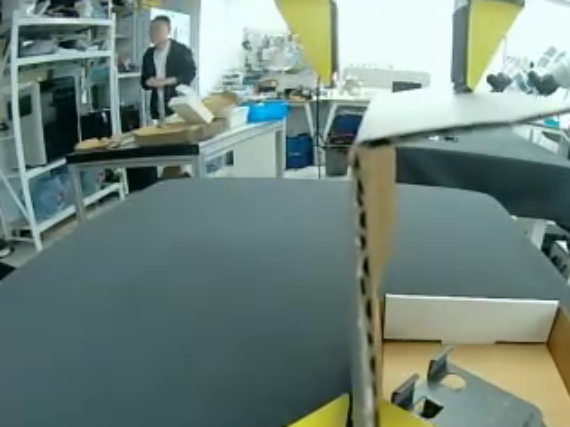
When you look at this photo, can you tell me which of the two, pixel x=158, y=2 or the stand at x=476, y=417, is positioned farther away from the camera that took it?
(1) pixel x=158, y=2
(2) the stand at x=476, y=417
(1) pixel x=158, y=2

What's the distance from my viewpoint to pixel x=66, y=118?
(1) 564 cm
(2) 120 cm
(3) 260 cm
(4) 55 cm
(3) 260 cm

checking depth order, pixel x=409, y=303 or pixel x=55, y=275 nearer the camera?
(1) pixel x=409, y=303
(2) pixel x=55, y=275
(1) pixel x=409, y=303

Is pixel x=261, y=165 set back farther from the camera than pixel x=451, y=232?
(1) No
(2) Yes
(2) Yes

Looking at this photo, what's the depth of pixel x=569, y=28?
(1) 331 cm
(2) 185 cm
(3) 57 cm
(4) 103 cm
(1) 331 cm

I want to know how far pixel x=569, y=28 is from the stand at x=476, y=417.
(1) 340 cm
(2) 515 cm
(2) 515 cm

